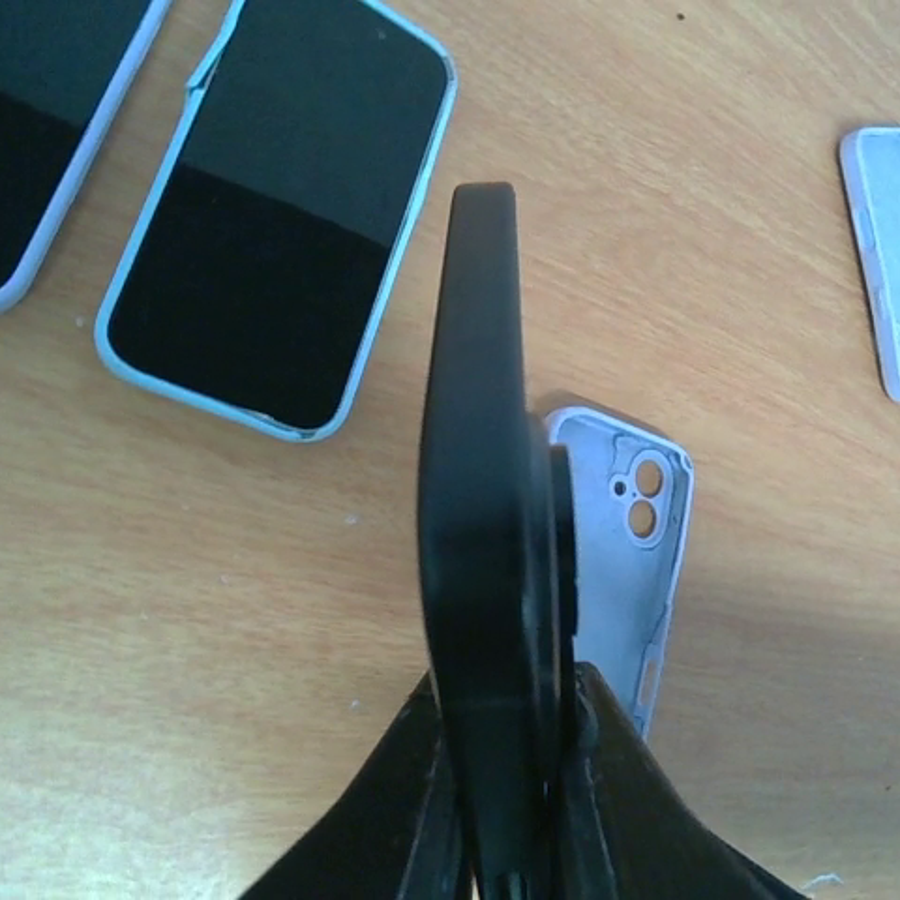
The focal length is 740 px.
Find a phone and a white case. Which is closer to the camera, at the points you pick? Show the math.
Phone: at (257, 270), depth ≈ 22.4 cm
White case: at (899, 229), depth ≈ 41.6 cm
Compare the depths: 22.4 < 41.6
Closer: phone
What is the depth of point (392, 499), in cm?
25.4
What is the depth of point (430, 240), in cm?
26.7
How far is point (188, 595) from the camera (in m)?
0.218
